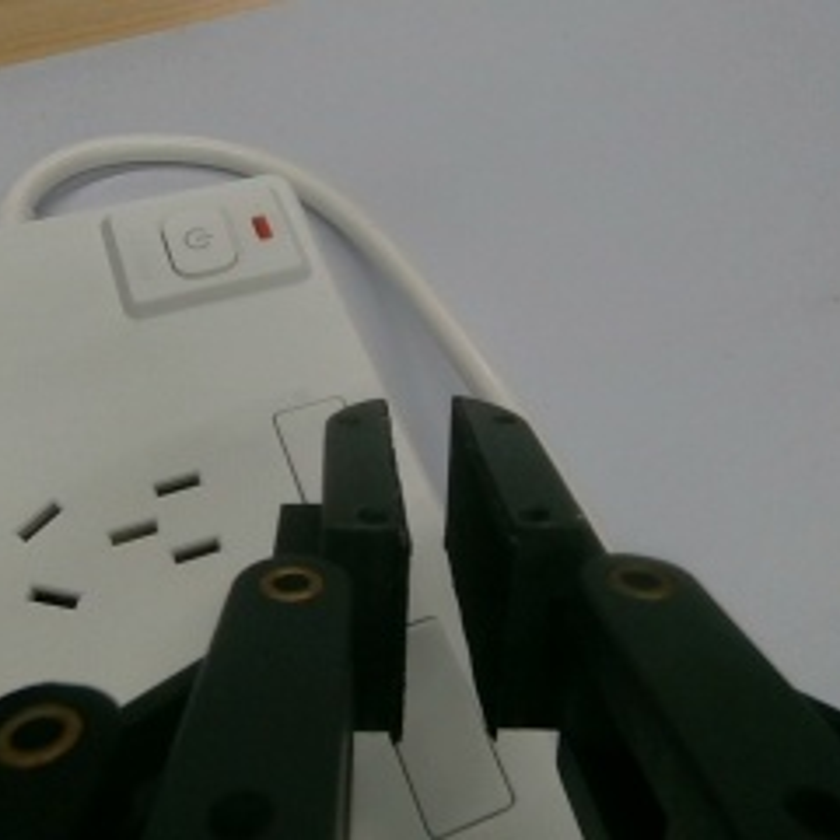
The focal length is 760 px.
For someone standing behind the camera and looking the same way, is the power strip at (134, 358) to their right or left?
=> left
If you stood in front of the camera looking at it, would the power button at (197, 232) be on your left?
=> no
